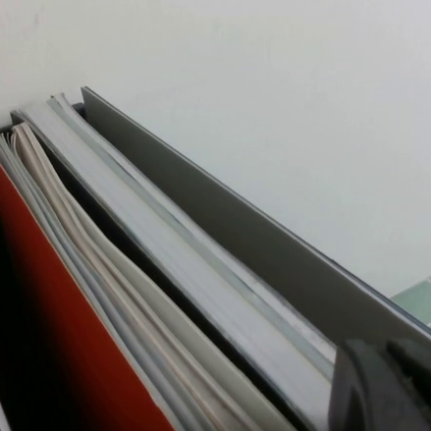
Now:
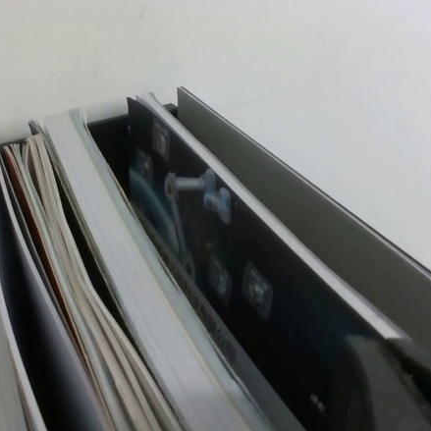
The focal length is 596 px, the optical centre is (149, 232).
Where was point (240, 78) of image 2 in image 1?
[141, 73]
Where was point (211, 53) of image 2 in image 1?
[110, 53]
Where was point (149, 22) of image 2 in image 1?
[44, 28]
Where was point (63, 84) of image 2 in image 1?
out of view
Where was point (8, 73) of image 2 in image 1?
out of view
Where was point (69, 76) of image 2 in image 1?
out of view
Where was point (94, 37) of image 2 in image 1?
out of view
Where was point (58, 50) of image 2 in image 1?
out of view
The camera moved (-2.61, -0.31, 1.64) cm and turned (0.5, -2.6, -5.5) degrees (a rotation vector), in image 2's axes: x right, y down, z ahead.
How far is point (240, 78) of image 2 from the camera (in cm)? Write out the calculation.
In image 1: (141, 73)
Lens distortion: small
Corrected for the turn = (141, 73) rotated by (-0.5, 2.6, 5.5) degrees = (183, 80)
Parallax in x = 183 - 240 = -57 px
Pixels from centre = 183 - 149 = 34 px
Depth = (focal length * move right - pixels from centre * move ahead) / parallax = (596 * (-2.61) - 34 * 1.64) / (-57) = (-1555.56 - 55.76) / (-57) = -1611.32 / (-57) = 28.3 cm
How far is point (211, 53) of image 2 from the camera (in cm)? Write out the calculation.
In image 1: (110, 53)
Lens distortion: small
Corrected for the turn = (110, 53) rotated by (-0.5, 2.6, 5.5) degrees = (154, 57)
Parallax in x = 154 - 211 = -57 px
Pixels from centre = 154 - 149 = 5 px
Depth = (focal length * move right - pixels from centre * move ahead) / parallax = (596 * (-2.61) - 5 * 1.64) / (-57) = (-1555.56 - 8.2) / (-57) = -1563.76 / (-57) = 27.4 cm
